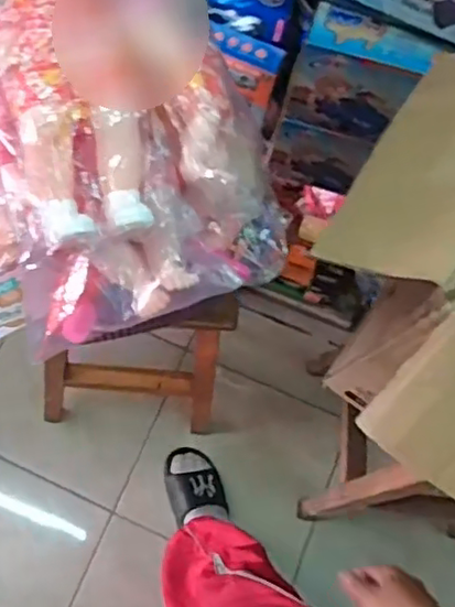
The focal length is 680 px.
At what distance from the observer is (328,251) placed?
62.8cm

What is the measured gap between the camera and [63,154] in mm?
501

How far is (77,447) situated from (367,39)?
0.987 meters

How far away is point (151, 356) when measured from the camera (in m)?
1.451

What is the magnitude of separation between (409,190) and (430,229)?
0.048 metres

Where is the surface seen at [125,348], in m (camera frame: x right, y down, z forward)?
(-0.224, 0.098, 1.435)

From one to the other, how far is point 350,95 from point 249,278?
33.6cm

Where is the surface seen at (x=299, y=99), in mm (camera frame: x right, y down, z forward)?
(86, -263, 917)

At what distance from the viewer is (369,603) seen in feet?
2.275

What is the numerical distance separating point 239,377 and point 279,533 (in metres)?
0.338

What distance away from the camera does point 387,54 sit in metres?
0.837

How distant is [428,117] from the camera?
0.658 m

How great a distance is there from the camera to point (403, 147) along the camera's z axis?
2.116 feet

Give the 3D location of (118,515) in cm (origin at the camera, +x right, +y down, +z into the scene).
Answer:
(-23.5, 44.9, 141.1)

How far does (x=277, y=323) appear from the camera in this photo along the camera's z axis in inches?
61.46

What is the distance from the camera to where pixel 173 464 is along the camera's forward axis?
1.396 m
